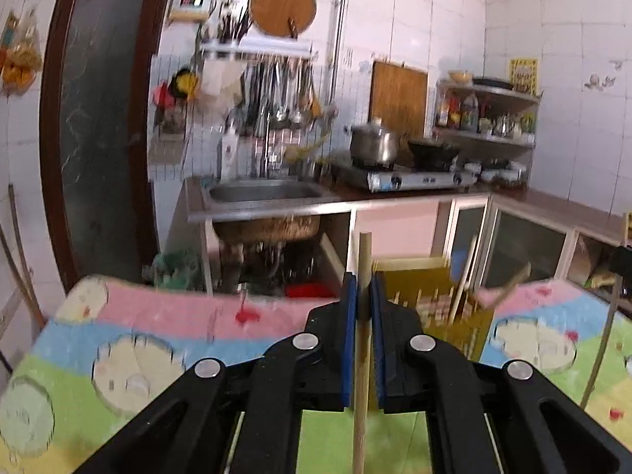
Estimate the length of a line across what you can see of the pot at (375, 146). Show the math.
Physical size: about 23.1 cm
Edge pixels: (351, 141), (400, 142)
Size in pixels = sqrt((400 - 351)^2 + (142 - 141)^2) = 49 px
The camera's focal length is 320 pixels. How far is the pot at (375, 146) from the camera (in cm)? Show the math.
Distance = focal length * physical size / size in pixels = 320 * 23.1 / 49 = 150.9 cm
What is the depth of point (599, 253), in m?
1.360
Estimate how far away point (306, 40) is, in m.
1.476
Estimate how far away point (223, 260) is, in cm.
155.8
